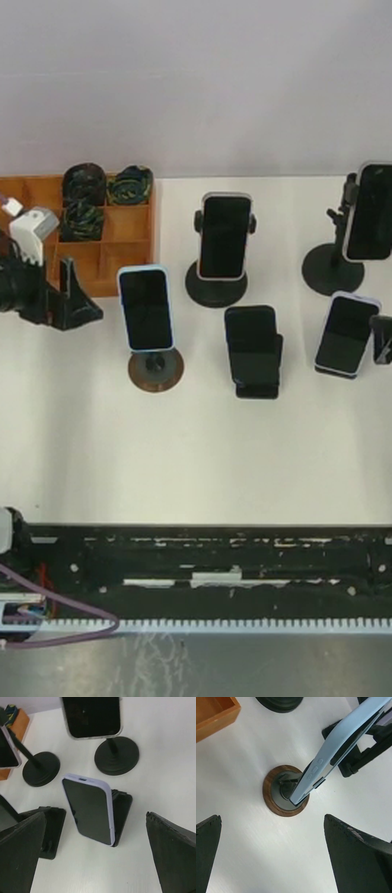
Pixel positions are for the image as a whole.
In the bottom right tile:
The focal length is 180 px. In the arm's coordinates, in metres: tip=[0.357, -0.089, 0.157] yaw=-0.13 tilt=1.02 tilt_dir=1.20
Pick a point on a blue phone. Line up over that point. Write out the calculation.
Blue phone: pixel (339, 742)
Spot straight below the gripper: (240, 814)
Error right in the picture: about 0.032 m
Error up in the picture: about 0.052 m
Picture right, in the arm's axes = (cos(yaw), sin(yaw)) = (cos(-0.13), sin(-0.13)) = (0.992, -0.130)
Picture up, in the arm's axes = (-sin(yaw), cos(yaw)) = (0.130, 0.992)
Move = error right * picture right + error up * picture up = 0.032 * (0.992, -0.130) + 0.052 * (0.130, 0.992) = (0.039, 0.047) m
New position = tip + move = (0.357, -0.089) + (0.039, 0.047) = (0.396, -0.042) m
Distance to move = sqrt(0.039^2 + 0.047^2) = 0.061 m
Lined up already (within 0.02 m)? 0.061 >= 0.02, so no
